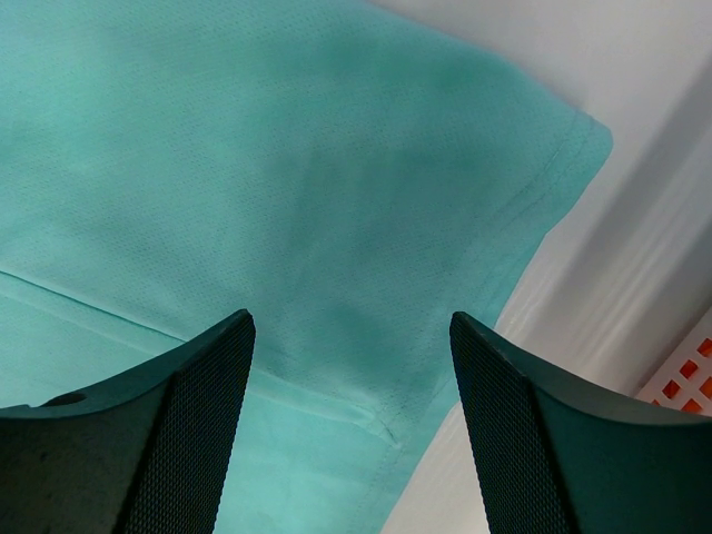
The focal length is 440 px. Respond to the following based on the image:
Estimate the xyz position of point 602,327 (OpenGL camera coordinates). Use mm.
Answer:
(104, -26, -184)

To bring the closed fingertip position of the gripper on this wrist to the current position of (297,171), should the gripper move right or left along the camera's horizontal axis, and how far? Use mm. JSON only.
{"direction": "left", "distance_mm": 19}

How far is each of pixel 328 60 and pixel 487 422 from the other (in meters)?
0.12

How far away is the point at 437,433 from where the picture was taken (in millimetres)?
201

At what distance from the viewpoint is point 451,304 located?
175 millimetres

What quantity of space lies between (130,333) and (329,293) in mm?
84

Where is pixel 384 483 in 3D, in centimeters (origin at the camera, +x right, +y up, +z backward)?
(1.3, -10.3, -20.6)

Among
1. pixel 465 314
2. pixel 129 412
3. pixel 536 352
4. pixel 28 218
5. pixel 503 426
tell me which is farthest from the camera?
pixel 536 352

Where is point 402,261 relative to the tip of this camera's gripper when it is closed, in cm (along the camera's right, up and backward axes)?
(2.0, 2.0, -1.9)

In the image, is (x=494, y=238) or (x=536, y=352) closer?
(x=494, y=238)

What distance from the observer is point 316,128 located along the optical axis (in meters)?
0.15

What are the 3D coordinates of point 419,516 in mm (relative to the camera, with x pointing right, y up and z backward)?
(31, -126, -218)

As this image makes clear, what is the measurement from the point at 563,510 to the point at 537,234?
0.12 metres

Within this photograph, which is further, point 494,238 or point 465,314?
point 494,238

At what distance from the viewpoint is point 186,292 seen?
0.17 meters

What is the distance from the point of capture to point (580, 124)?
150mm

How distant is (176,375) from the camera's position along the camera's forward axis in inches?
3.47

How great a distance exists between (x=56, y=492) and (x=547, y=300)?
17.1cm

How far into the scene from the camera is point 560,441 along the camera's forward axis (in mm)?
68

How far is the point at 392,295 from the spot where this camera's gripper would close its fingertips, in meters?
0.03

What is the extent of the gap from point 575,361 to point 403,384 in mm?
77

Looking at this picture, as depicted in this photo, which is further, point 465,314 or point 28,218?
point 28,218

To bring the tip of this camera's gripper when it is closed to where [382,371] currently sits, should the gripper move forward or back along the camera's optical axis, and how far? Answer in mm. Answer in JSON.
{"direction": "forward", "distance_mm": 32}

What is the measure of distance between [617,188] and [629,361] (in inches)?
3.10

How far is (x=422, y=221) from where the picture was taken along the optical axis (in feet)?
0.54

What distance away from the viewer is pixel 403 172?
157 mm

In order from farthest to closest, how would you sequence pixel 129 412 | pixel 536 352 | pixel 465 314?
1. pixel 536 352
2. pixel 465 314
3. pixel 129 412
